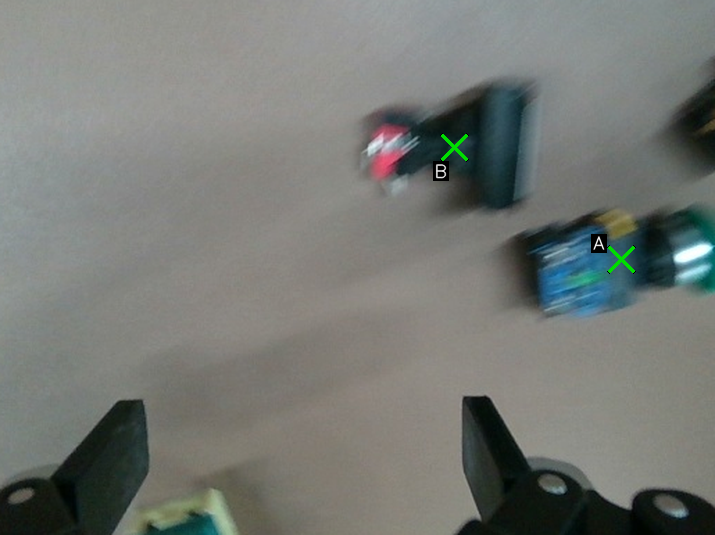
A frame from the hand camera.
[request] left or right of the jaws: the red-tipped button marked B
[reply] right
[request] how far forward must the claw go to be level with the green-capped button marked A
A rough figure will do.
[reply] ~6 centimetres
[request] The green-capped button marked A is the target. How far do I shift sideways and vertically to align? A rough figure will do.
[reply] 13 centimetres to the right, then 3 centimetres up
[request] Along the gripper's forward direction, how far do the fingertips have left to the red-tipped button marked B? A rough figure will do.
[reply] ~6 centimetres
